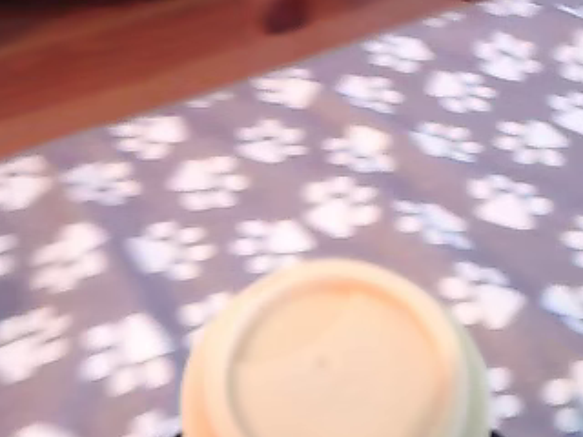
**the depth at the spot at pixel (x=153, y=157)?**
About 0.359 m

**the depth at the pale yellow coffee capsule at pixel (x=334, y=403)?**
About 0.084 m

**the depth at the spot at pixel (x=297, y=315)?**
About 0.090 m

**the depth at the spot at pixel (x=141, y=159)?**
About 0.357 m

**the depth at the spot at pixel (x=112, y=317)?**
About 0.298 m

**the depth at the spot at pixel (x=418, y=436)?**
About 0.082 m

